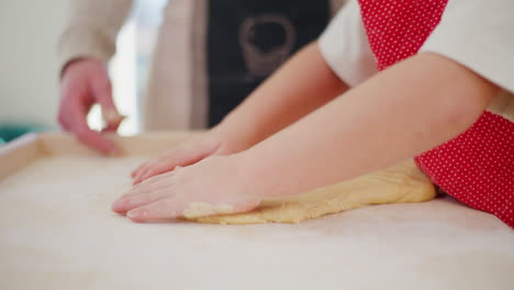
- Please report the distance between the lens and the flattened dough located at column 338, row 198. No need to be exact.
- about 64 cm
